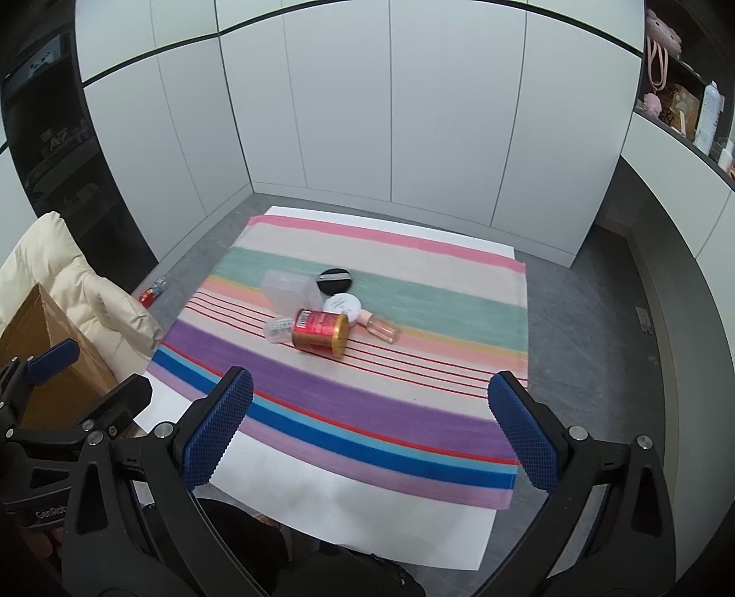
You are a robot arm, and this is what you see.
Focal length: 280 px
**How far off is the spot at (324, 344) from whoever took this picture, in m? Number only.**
0.342

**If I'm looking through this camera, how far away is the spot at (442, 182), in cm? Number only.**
109.9

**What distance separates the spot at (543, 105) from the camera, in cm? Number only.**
67.8

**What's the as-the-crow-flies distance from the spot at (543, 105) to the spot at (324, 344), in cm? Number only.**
101.5

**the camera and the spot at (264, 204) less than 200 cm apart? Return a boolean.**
true

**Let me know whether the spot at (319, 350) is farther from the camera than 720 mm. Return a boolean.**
false

